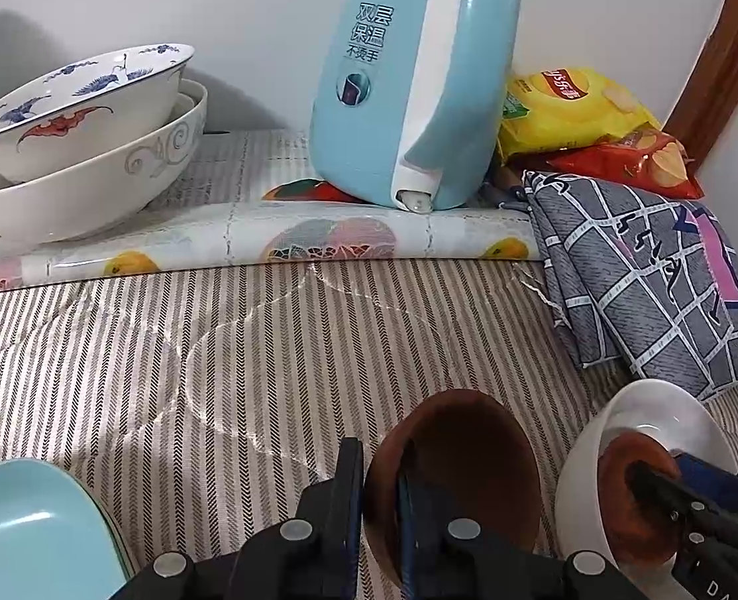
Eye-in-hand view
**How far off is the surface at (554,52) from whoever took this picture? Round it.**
~36 cm

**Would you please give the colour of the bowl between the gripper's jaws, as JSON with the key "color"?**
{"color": "brown"}

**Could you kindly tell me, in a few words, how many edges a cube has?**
Twelve edges

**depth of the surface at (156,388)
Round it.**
~19 cm

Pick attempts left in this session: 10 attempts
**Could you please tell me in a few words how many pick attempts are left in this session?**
10 attempts

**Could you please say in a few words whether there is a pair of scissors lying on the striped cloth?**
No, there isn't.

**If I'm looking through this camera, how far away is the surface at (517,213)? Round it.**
~29 cm

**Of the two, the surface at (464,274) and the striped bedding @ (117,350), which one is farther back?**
The surface at (464,274)

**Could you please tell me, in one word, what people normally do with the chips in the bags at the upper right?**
Eat

